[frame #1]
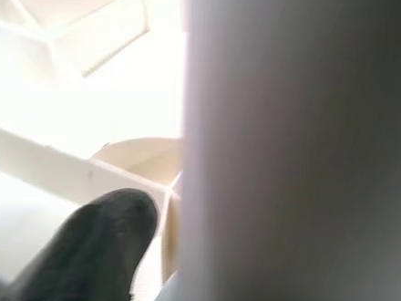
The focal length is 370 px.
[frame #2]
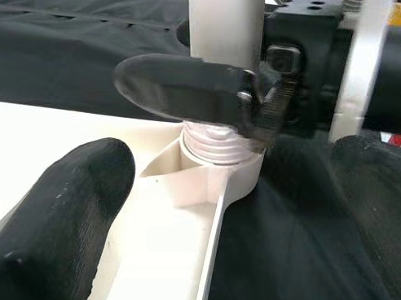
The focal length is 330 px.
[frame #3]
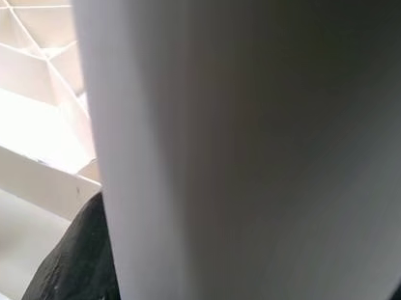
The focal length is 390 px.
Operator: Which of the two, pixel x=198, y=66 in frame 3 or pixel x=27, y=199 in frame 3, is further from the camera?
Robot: Pixel x=27, y=199 in frame 3.
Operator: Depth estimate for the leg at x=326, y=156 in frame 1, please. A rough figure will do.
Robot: Maybe 5 cm.
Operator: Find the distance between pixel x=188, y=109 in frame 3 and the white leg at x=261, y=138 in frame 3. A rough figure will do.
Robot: Roughly 1 cm.
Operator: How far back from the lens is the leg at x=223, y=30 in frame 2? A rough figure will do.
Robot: Roughly 14 cm from the viewpoint.
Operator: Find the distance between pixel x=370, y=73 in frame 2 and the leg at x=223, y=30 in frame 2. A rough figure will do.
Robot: The distance is about 6 cm.
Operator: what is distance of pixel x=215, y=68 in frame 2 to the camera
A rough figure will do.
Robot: It's roughly 12 cm from the lens.
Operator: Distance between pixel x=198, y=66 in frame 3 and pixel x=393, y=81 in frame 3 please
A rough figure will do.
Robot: Best guess: 2 cm.
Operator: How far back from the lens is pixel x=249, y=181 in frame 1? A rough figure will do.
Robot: I'd estimate 5 cm.
